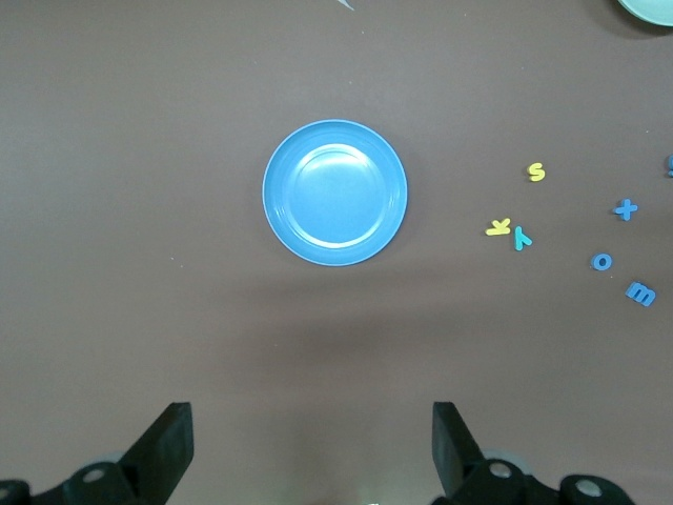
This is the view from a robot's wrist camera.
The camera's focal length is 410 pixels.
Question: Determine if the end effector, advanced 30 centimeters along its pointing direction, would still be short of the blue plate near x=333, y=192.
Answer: yep

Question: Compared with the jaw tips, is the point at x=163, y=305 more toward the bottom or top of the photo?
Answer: top

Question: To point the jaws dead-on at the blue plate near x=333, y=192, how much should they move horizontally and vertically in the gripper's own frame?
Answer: 0.1 centimeters right; 11.7 centimeters up

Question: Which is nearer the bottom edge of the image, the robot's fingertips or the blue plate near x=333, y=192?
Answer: the robot's fingertips

